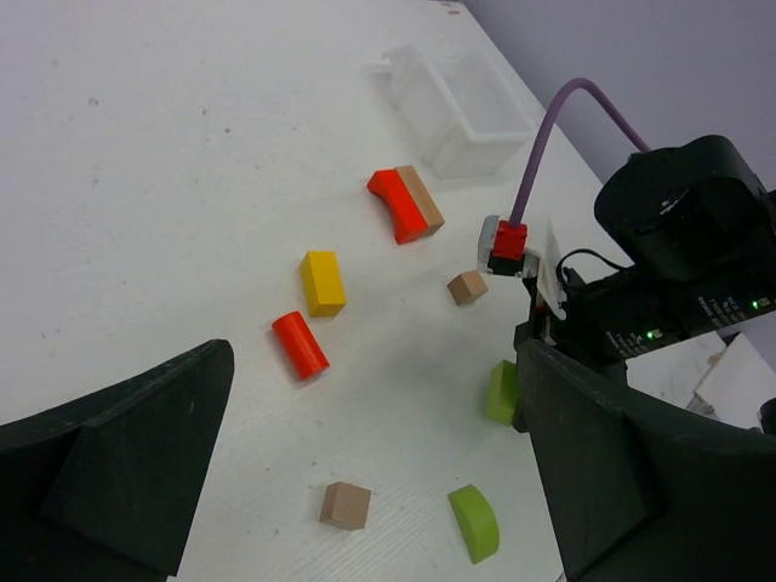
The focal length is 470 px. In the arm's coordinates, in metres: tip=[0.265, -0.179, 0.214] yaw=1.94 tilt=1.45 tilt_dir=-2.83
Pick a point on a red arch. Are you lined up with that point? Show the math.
Red arch: pixel (394, 206)
Going straight down, the gripper lands at: (241, 501)
Gap right in the image ≈ 0.098 m
Gap up in the image ≈ 0.285 m
Image right, in the arm's axes = (cos(yaw), sin(yaw)) = (cos(1.94), sin(1.94)) = (-0.361, 0.933)
Image up, in the arm's axes = (-sin(yaw), cos(yaw)) = (-0.933, -0.361)
Move = gap right · image right + gap up · image up = 0.098 · (-0.361, 0.933) + 0.285 · (-0.933, -0.361) = (-0.301, -0.011) m
Goal = tip + move = (0.265, -0.179) + (-0.301, -0.011) = (-0.036, -0.190) m
Distance to move = √((-0.301)² + (-0.011)²) = 0.301 m
Lined up (within 0.02 m)? 0.301 ≥ 0.02, so no
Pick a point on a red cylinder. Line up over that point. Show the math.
Red cylinder: pixel (300, 346)
Going straight down, the gripper lands at: (241, 501)
Gap right in the image ≈ 0.022 m
Gap up in the image ≈ 0.112 m
Image right, in the arm's axes = (cos(yaw), sin(yaw)) = (cos(1.94), sin(1.94)) = (-0.361, 0.933)
Image up, in the arm's axes = (-sin(yaw), cos(yaw)) = (-0.933, -0.361)
Move = gap right · image right + gap up · image up = 0.022 · (-0.361, 0.933) + 0.112 · (-0.933, -0.361) = (-0.112, -0.020) m
Goal = tip + move = (0.265, -0.179) + (-0.112, -0.020) = (0.153, -0.199) m
Distance to move = √((-0.112)² + (-0.020)²) = 0.114 m
Lined up before the move (within 0.02 m)? 0.114 ≥ 0.02, so no
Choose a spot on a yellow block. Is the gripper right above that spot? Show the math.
Yellow block: pixel (324, 283)
Going straight down, the gripper lands at: (241, 501)
Gap right in the image ≈ 0.034 m
Gap up in the image ≈ 0.171 m
Image right, in the arm's axes = (cos(yaw), sin(yaw)) = (cos(1.94), sin(1.94)) = (-0.361, 0.933)
Image up, in the arm's axes = (-sin(yaw), cos(yaw)) = (-0.933, -0.361)
Move = gap right · image right + gap up · image up = 0.034 · (-0.361, 0.933) + 0.171 · (-0.933, -0.361) = (-0.172, -0.030) m
Goal = tip + move = (0.265, -0.179) + (-0.172, -0.030) = (0.093, -0.209) m
Distance to move = √((-0.172)² + (-0.030)²) = 0.175 m
Lined up (within 0.02 m)? 0.175 ≥ 0.02, so no
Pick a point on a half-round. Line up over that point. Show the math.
Half-round: pixel (473, 523)
Going straight down, the gripper lands at: (241, 501)
Gap right in the image ≈ 0.177 m
Gap up in the image ≈ -0.003 m
Image right, in the arm's axes = (cos(yaw), sin(yaw)) = (cos(1.94), sin(1.94)) = (-0.361, 0.933)
Image up, in the arm's axes = (-sin(yaw), cos(yaw)) = (-0.933, -0.361)
Move = gap right · image right + gap up · image up = 0.177 · (-0.361, 0.933) + (-0.003) · (-0.933, -0.361) = (-0.061, 0.166) m
Goal = tip + move = (0.265, -0.179) + (-0.061, 0.166) = (0.204, -0.013) m
Distance to move = √((-0.061)² + 0.166²) = 0.177 m
Lined up before the move (within 0.02 m)? 0.177 ≥ 0.02, so no
